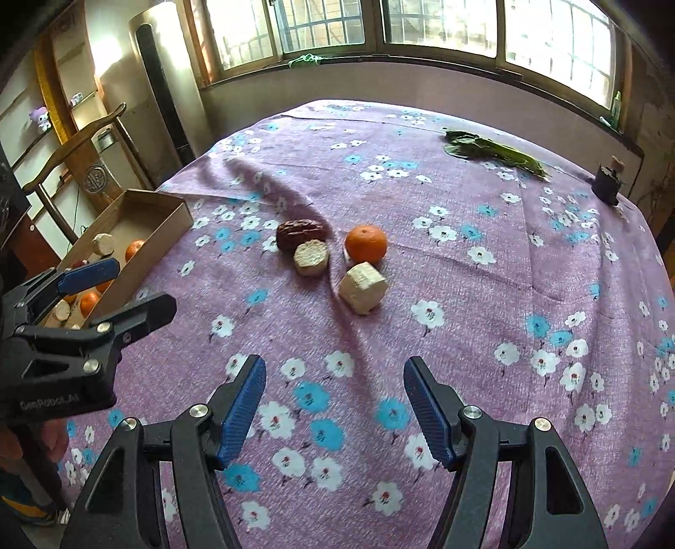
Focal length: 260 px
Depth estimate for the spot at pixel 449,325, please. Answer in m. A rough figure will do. Approx. 0.17 m
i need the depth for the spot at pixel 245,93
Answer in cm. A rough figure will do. Approx. 129 cm
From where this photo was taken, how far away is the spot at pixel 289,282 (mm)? Approx. 214 mm
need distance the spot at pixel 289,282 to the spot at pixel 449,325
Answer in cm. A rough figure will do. Approx. 13 cm
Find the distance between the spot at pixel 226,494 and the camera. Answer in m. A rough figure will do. Approx. 0.12 m
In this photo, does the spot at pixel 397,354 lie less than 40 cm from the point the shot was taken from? Yep
